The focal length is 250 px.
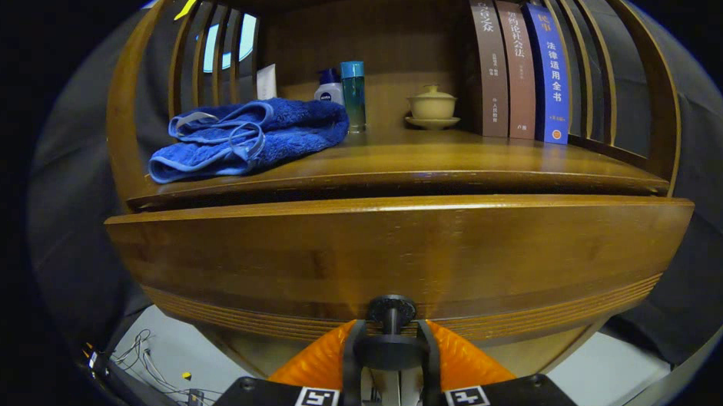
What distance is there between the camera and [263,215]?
0.119 meters

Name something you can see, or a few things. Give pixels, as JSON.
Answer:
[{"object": "countertop", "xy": [434, 156]}]

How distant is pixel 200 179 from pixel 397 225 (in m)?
0.175

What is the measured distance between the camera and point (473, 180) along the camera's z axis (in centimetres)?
12.4

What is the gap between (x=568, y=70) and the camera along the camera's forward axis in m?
0.205

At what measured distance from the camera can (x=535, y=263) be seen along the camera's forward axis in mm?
107

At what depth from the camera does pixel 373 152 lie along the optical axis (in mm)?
199

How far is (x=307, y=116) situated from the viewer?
0.762ft

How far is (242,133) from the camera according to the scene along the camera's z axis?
7.37 inches

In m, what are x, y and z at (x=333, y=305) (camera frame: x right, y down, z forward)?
(-0.018, 0.069, 0.136)

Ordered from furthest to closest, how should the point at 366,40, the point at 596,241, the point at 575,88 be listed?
the point at 366,40
the point at 575,88
the point at 596,241

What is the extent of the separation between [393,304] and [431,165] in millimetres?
92

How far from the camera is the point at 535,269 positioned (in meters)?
0.109

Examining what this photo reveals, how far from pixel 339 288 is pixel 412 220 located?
6.1cm

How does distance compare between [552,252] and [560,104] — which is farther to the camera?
[560,104]

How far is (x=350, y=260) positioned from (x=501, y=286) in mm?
85

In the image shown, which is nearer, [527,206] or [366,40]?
[527,206]

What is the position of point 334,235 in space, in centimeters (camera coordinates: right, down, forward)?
(-1.3, 1.7, 11.8)
